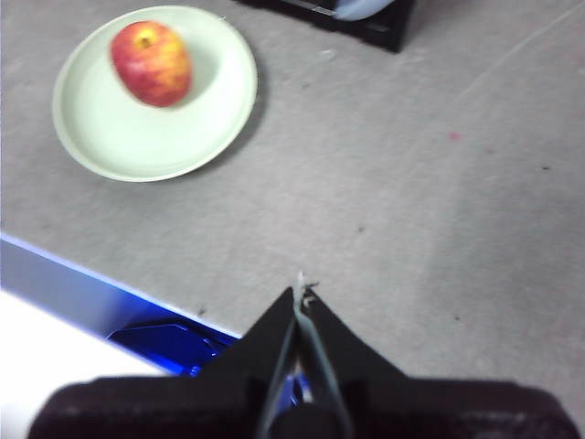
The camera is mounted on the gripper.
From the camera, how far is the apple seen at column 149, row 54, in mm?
Roughly 367mm
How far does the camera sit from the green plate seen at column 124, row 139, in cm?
Roughly 41.6cm
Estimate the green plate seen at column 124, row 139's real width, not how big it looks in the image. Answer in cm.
Roughly 20.4cm
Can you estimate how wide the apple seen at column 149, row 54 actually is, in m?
Roughly 0.064m
